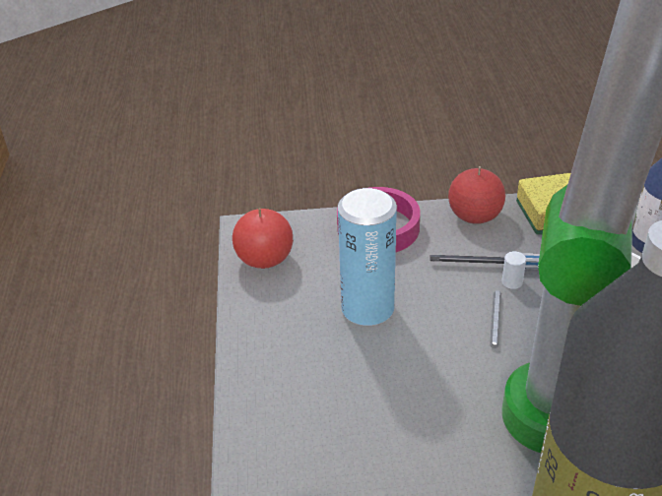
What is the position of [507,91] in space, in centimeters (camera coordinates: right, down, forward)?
(55.5, -49.3, 258.2)

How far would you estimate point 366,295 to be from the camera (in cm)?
78.0

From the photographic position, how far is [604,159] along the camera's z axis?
0.52 meters

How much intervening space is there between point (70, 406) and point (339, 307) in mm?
1022

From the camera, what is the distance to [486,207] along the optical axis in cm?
89.2

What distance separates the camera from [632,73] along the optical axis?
0.48 metres

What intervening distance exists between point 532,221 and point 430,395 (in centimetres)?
27.2

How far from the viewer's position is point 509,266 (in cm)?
82.7

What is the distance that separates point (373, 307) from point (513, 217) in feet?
0.78

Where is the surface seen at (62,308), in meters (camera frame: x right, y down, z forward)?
(-0.608, 0.137, 1.889)

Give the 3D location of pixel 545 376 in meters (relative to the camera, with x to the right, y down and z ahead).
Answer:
(0.171, 0.103, 0.655)

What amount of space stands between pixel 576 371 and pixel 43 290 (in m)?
1.68

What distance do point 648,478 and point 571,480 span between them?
0.05m

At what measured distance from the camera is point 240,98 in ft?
8.51

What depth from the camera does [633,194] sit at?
53.3 cm

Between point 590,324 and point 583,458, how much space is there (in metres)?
0.09

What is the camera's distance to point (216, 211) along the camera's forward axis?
2.15 m

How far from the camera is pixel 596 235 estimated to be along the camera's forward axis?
1.792ft
